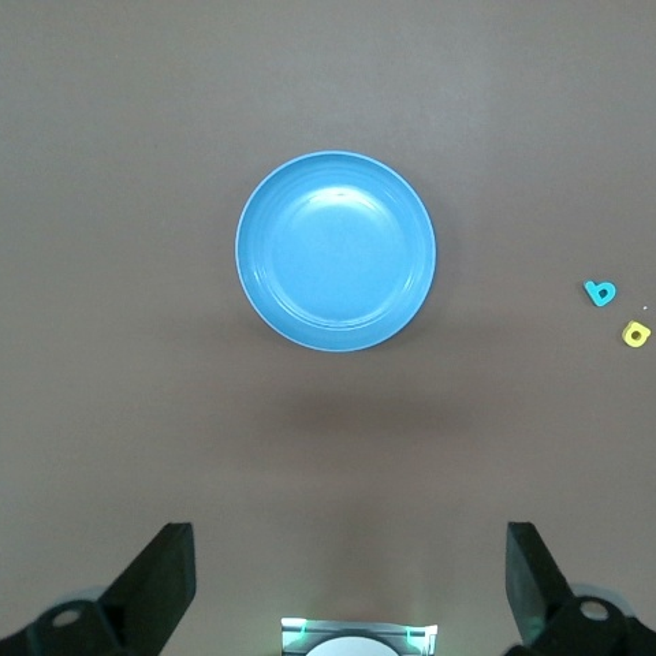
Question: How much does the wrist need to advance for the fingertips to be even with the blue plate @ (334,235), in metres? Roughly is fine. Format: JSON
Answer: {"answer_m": 0.39}

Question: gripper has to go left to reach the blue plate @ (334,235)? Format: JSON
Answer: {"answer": true}

